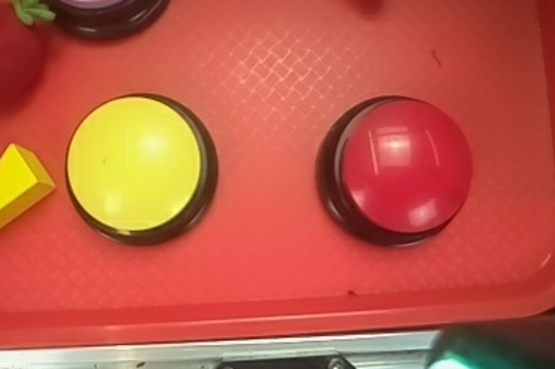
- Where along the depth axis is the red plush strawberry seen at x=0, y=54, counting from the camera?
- About 27.2 cm.
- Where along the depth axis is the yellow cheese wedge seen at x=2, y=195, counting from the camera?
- About 27.1 cm.
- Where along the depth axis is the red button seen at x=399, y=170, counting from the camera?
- About 25.8 cm.
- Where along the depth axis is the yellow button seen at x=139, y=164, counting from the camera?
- About 26.1 cm.
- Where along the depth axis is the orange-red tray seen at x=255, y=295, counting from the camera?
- About 28.8 cm.
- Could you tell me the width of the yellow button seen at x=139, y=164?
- About 8.2 cm across.
